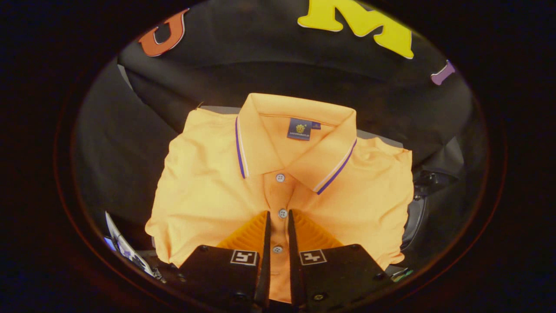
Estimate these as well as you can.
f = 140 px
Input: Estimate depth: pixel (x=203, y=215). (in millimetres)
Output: 130 mm.
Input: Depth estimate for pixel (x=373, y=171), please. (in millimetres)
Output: 151 mm.
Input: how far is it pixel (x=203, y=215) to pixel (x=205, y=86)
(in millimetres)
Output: 637 mm.
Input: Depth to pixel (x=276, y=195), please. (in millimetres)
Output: 143 mm.
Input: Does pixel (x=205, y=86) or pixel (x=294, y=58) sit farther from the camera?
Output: Pixel (x=205, y=86).
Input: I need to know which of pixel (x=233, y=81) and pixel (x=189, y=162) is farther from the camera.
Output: Pixel (x=233, y=81).
